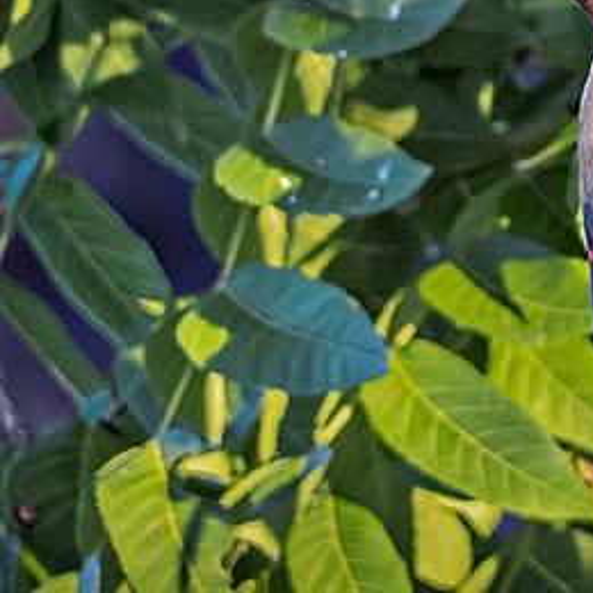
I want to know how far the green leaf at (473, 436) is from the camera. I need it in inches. 38.0 in
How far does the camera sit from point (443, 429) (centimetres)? 97.1 cm
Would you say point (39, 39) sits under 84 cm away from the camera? nope
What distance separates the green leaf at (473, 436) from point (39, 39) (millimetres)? 195 mm
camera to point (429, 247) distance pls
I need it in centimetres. 105.1 cm
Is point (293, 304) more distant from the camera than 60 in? nope
